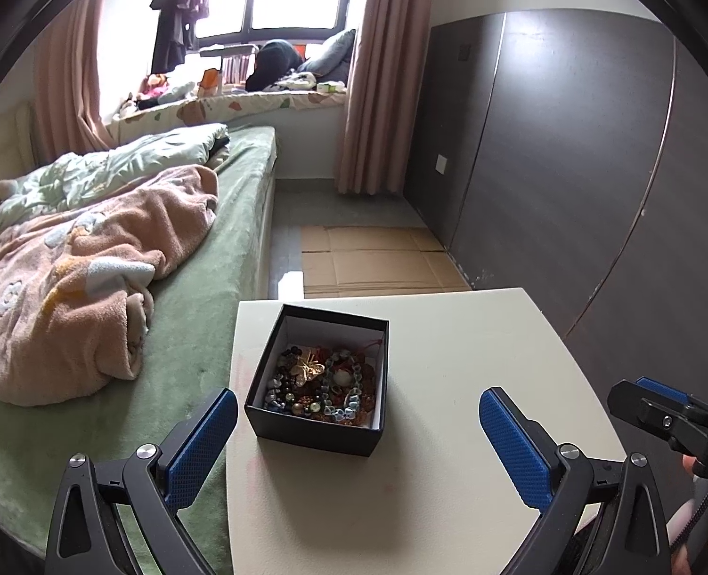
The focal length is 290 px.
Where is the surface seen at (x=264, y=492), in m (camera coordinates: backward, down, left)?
(-0.183, 0.164, 0.074)

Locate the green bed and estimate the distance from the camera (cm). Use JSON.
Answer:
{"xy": [204, 307], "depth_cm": 33.5}

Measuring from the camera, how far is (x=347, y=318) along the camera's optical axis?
0.274m

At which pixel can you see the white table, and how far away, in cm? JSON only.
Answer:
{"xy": [449, 472], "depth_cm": 21.1}

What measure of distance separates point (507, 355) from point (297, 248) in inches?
41.84

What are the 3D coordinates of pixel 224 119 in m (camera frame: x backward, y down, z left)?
(-1.324, -0.962, 0.725)

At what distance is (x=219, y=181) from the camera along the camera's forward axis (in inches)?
26.97

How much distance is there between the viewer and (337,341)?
29.4 centimetres

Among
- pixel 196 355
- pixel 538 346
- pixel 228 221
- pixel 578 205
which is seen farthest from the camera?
pixel 578 205

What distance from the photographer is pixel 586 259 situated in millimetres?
582

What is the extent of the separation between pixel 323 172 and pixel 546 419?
1.733 meters

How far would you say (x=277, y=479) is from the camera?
19.4 centimetres

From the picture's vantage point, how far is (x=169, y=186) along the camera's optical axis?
47.4cm

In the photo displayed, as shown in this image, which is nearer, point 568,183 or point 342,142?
point 568,183

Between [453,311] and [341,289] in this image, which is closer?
[453,311]

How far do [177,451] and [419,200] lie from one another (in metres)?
1.695

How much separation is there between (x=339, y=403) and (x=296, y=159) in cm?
164.3

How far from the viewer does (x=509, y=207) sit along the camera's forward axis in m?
0.885

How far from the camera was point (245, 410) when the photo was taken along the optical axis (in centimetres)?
18.9
